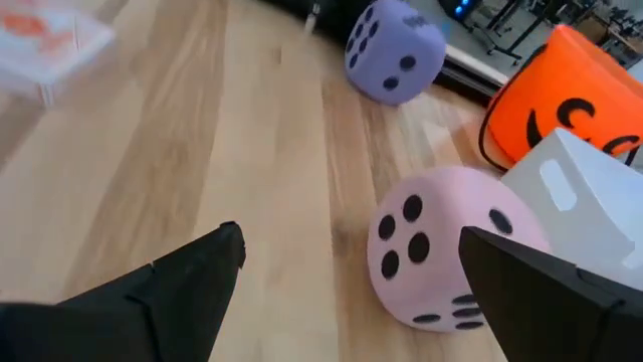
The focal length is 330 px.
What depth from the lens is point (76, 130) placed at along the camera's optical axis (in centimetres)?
18.3

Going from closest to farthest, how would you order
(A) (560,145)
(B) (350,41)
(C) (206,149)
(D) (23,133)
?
1. (D) (23,133)
2. (C) (206,149)
3. (A) (560,145)
4. (B) (350,41)

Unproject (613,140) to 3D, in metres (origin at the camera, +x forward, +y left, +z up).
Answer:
(0.354, -0.317, 0.045)

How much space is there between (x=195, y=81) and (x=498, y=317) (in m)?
0.24

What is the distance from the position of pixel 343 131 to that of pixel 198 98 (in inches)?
4.97

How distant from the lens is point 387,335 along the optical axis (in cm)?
20.0

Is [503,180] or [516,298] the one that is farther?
[503,180]

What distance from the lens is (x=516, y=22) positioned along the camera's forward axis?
146.35 inches

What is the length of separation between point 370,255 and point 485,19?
446.1 cm

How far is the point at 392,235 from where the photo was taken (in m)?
0.20

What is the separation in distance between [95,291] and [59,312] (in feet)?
0.08

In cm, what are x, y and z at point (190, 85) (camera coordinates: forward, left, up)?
(24.4, 9.8, 7.2)

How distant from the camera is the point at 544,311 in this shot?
0.07 m

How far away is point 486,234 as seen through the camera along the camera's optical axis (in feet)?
0.32

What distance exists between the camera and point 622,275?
28.2cm

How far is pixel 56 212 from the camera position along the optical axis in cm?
15.5

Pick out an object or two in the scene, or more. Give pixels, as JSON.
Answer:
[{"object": "pink die", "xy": [453, 250]}]

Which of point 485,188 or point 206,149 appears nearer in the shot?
point 485,188
